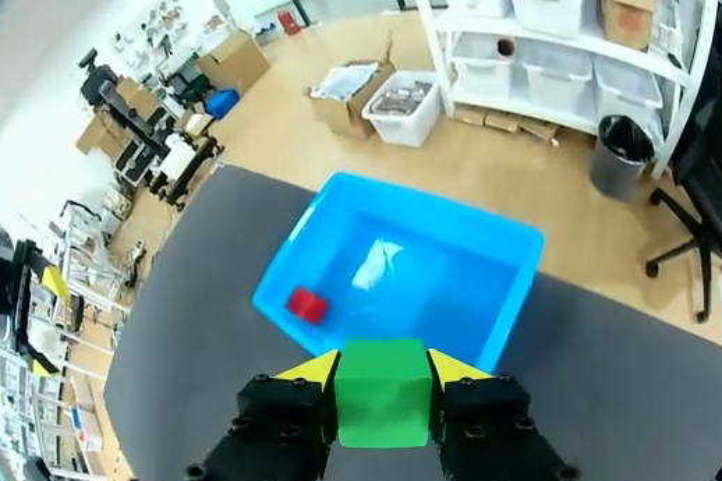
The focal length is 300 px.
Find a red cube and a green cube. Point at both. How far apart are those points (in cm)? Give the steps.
Red cube: at (304, 303), depth: about 29.2 cm
Green cube: at (382, 403), depth: about 9.3 cm
Gap in the image plane: about 9.0 cm
Depth gap = 29.2 - 9.3 = 19.9 cm
Total distance = sqrt(gap in the image plane^2 + depth gap^2) = sqrt(9.0^2 + 19.9^2) = 21.8 cm
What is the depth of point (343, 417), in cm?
9.3
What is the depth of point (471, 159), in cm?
131.3
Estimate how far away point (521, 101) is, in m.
1.127
